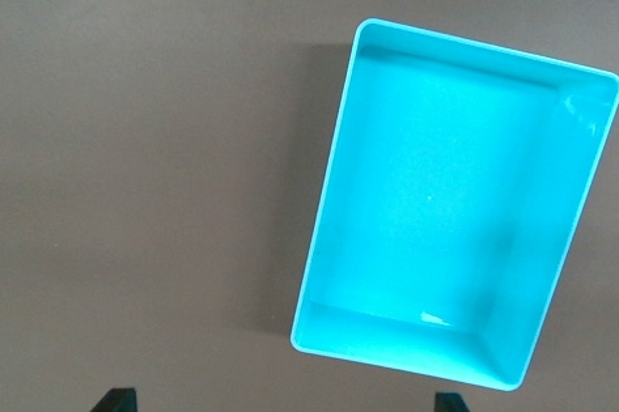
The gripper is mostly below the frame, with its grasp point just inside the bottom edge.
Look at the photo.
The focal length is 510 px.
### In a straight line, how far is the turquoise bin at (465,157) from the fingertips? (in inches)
17.4 inches

